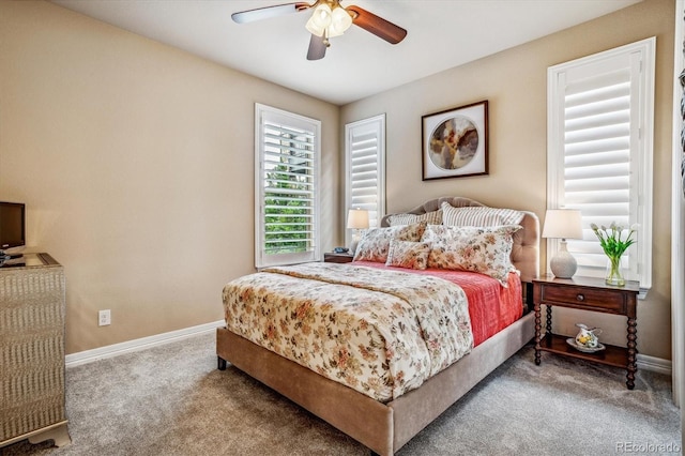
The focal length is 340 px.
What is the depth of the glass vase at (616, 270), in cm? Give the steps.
Edges: (615, 257), (615, 286)
Actual size ≈ 20.4 cm
Size in pixels = 286 − 257 = 29 px
Depth = focal length × actual size ÷ size in pixels = 340 × 20.4 ÷ 29 = 239.2 cm
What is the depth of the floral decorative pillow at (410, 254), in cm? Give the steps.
Edges: (388, 251), (428, 257)
Actual size ≈ 35.3 cm
Size in pixels = √((428 − 388)² + (257 − 251)²) = 40 px
Depth = focal length × actual size ÷ size in pixels = 340 × 35.3 ÷ 40 = 300.0 cm
